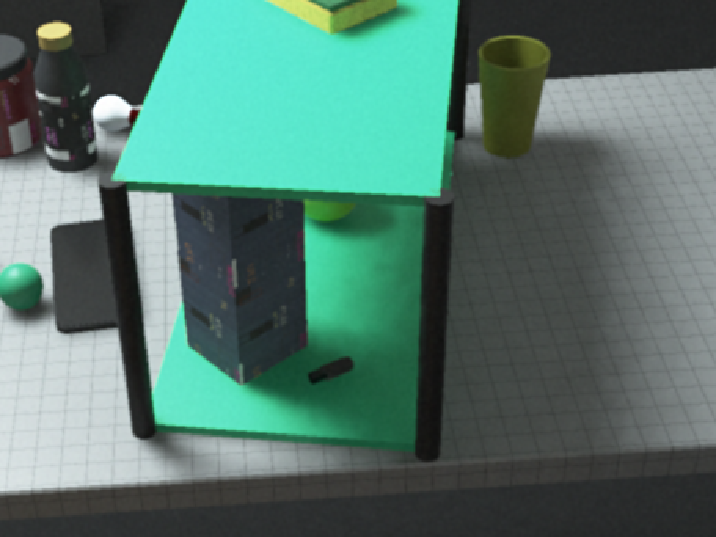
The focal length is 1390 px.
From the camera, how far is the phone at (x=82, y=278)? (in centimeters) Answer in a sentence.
Looking through the camera, the phone at (x=82, y=278) is about 119 centimeters away.
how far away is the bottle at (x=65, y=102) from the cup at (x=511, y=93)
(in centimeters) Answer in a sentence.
The actual distance between the cup at (x=511, y=93) and the bottle at (x=65, y=102) is close to 41 centimeters.
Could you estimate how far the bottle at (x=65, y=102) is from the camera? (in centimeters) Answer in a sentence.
In camera coordinates, the bottle at (x=65, y=102) has a depth of 129 centimeters.
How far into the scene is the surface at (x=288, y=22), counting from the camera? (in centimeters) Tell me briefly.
The surface at (x=288, y=22) is at a depth of 108 centimeters.
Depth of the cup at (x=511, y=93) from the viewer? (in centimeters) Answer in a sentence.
From the viewpoint of this photo, the cup at (x=511, y=93) is 130 centimeters away.
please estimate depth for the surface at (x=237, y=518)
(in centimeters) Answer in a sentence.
The camera sees the surface at (x=237, y=518) at a depth of 200 centimeters.
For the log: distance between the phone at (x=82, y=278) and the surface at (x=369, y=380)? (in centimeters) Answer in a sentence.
The Euclidean distance from the phone at (x=82, y=278) to the surface at (x=369, y=380) measures 28 centimeters.
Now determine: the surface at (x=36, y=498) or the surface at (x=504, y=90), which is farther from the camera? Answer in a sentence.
Between the surface at (x=504, y=90) and the surface at (x=36, y=498), the one that lies farther from the camera is the surface at (x=504, y=90).
